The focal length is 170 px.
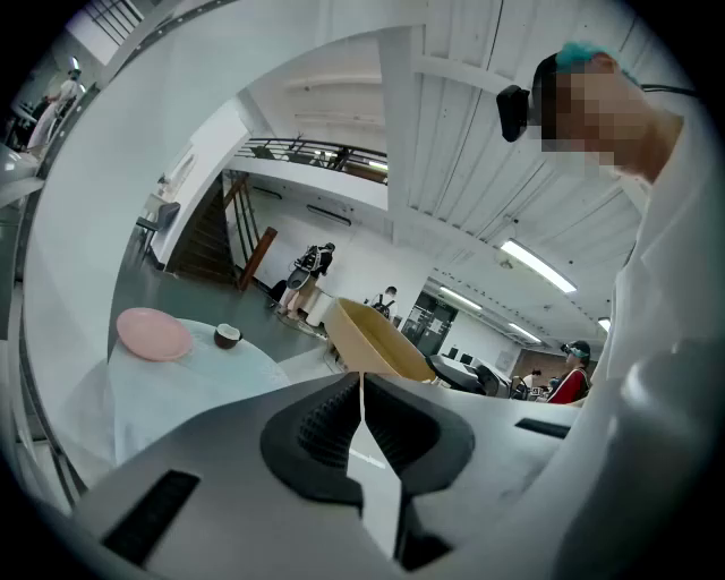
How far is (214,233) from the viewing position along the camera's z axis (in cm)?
261.9

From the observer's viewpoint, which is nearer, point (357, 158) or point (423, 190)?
point (423, 190)

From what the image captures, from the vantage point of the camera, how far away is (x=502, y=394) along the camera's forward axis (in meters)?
0.186

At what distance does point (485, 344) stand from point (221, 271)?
7497mm

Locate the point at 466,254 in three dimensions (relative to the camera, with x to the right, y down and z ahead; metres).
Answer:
(1.951, -0.643, 2.900)

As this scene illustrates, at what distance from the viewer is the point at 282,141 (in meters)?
3.473

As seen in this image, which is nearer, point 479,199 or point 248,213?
point 479,199

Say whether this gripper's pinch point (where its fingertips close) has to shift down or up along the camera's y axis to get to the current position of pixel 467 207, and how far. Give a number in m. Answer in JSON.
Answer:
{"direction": "up", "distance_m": 1.129}

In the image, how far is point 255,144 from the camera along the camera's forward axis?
11.871 ft

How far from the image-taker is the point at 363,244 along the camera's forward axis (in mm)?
3884

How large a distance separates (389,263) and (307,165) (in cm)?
271.9

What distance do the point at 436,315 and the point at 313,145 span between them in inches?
242.85

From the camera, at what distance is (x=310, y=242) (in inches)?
160.71

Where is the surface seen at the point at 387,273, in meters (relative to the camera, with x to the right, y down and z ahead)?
(0.565, -0.328, 3.714)

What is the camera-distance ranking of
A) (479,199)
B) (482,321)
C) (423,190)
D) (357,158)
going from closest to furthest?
1. (479,199)
2. (423,190)
3. (357,158)
4. (482,321)

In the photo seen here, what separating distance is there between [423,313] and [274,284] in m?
4.631

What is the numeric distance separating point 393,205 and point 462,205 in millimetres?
992

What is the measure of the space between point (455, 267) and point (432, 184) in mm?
2227

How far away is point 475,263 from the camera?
9.834 feet

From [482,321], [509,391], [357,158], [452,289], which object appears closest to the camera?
[509,391]

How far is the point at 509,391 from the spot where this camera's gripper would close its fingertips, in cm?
24.7

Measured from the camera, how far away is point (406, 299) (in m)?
3.579

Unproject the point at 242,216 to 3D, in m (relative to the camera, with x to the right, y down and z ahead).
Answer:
(-2.845, -1.713, 3.439)

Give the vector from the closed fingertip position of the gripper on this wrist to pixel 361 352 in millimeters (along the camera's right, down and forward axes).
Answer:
(-8, 16, 67)

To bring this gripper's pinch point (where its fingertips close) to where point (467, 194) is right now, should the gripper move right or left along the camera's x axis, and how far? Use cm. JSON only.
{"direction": "right", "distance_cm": 128.0}

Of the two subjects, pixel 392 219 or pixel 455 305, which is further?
pixel 455 305

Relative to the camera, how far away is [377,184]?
2.688 meters
